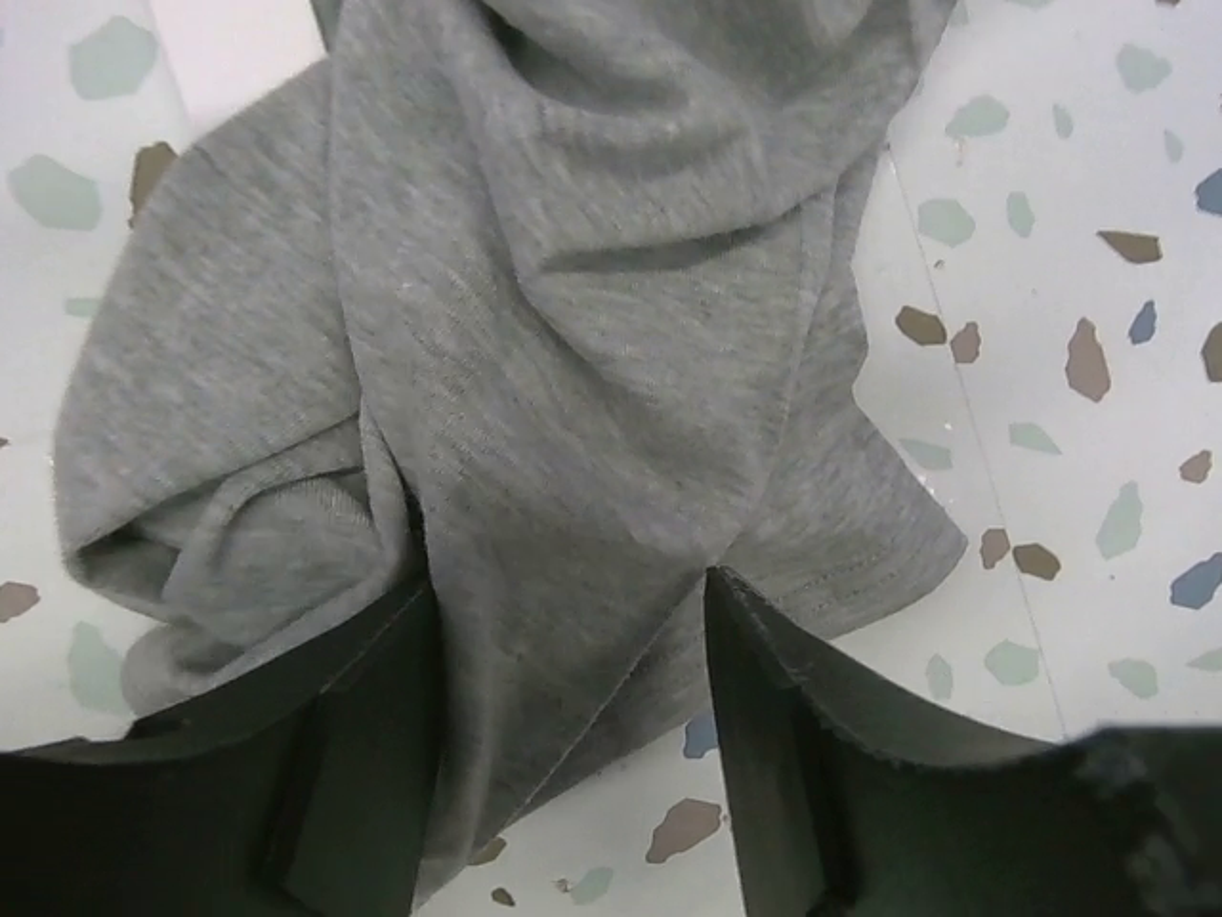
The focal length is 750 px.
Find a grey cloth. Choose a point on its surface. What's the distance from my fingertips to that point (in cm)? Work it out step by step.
Where the fingertips would meet: pixel (582, 587), depth: about 14.8 cm
Grey cloth: pixel (510, 272), depth: about 13.1 cm
Ahead = object depth - fingertip depth = 13.1 - 14.8 = -1.7 cm
Right of the fingertips: about -1.2 cm
Down from the fingertips: about -5.8 cm
Distance = sqrt(ahead^2 + right^2 + down^2) = sqrt((-1.7)^2 + (-1.2)^2 + (-5.8)^2) = 6.2 cm
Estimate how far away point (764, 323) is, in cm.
14.7
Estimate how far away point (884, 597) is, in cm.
17.5
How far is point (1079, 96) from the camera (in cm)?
18.6
